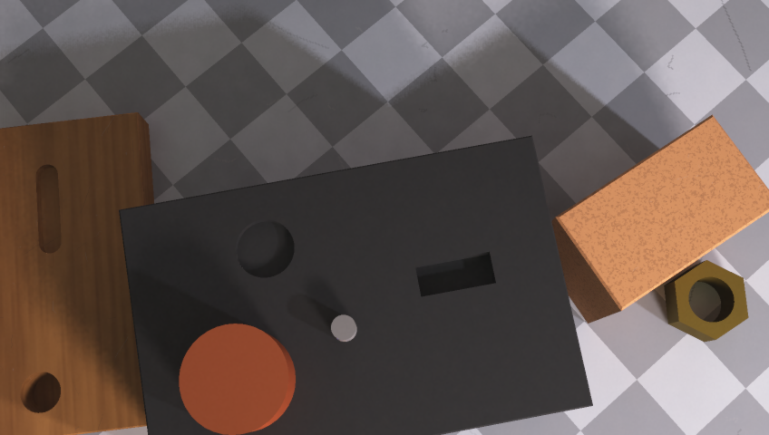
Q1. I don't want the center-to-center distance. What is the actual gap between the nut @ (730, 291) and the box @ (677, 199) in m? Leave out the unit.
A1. 0.004

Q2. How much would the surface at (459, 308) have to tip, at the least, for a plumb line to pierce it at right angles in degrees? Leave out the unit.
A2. 0

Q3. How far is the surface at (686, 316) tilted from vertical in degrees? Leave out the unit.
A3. 90

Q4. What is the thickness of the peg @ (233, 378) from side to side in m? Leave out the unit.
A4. 0.031

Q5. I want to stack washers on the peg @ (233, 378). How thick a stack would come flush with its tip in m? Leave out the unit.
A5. 0.020

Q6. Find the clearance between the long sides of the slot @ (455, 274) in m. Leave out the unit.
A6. 0.010

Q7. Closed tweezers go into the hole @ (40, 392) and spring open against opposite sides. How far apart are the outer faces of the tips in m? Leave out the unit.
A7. 0.015

